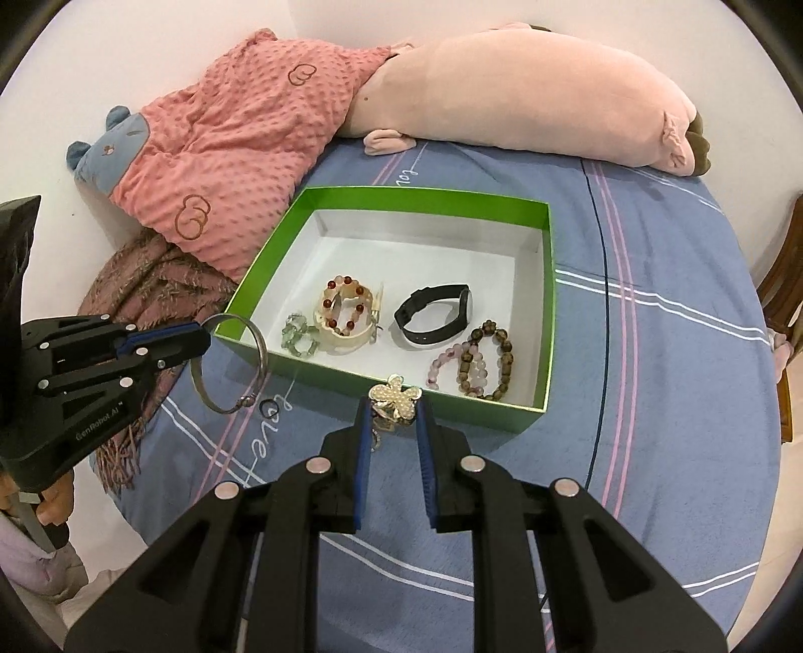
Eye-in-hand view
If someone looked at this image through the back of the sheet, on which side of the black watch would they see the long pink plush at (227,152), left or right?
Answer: right
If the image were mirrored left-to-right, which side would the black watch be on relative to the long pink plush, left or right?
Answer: left
